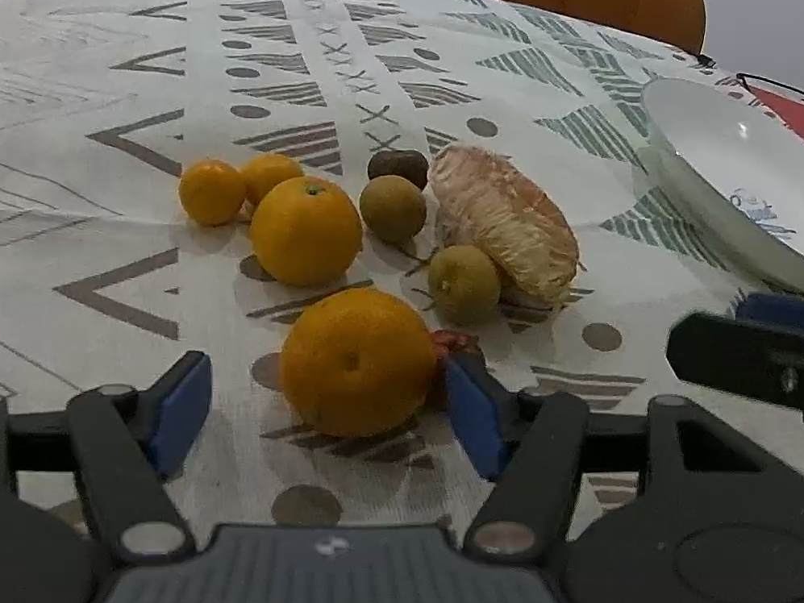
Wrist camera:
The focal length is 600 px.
> As seen in the photo, which lies farther from the camera: the brown fruit at (x=409, y=164) or the green fruit at (x=463, y=273)? Reply in plain English.
Comparing the green fruit at (x=463, y=273) and the brown fruit at (x=409, y=164), the more distant object is the brown fruit.
> how wide the orange fruit at (x=360, y=360) is? Reply in plain English.
In reality, the orange fruit at (x=360, y=360) is 1.7 inches wide.
> Distance of the orange fruit at (x=360, y=360) from the lens? Reply in plain English.
The camera sees the orange fruit at (x=360, y=360) at a depth of 6.0 inches.
